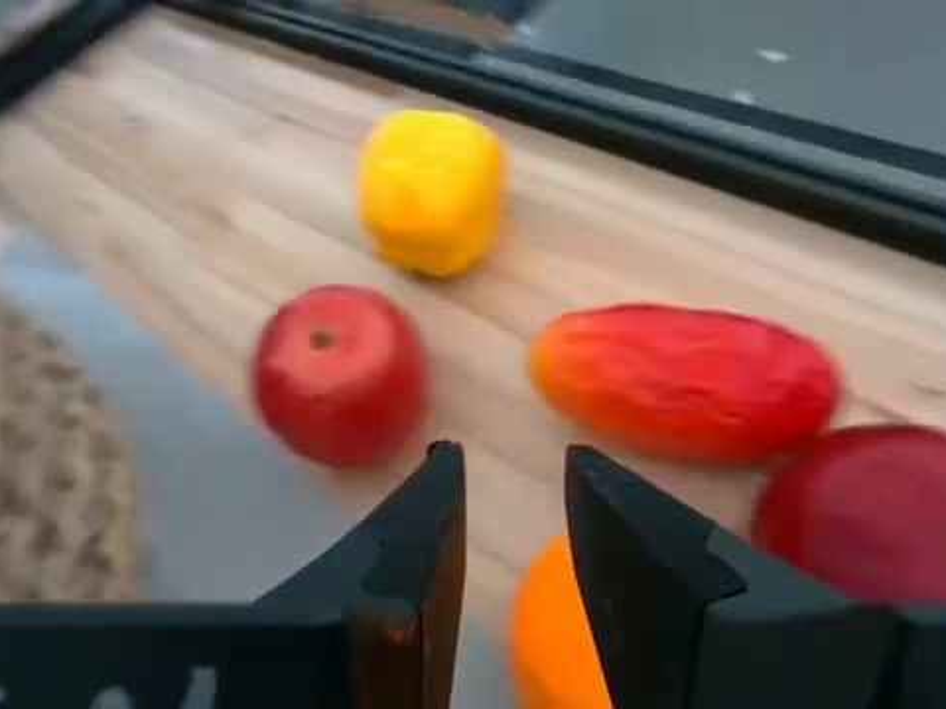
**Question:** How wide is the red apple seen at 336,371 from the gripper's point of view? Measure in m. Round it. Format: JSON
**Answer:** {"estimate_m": 0.07}

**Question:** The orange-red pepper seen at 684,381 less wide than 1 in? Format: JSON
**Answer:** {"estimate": false}

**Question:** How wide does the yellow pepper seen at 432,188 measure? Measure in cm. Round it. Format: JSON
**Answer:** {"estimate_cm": 7}

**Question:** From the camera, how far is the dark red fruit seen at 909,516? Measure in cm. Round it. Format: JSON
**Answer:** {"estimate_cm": 18}

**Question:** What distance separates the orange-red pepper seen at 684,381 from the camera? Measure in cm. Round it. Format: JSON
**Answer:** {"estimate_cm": 23}

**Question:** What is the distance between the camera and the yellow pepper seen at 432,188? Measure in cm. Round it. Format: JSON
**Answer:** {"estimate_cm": 31}

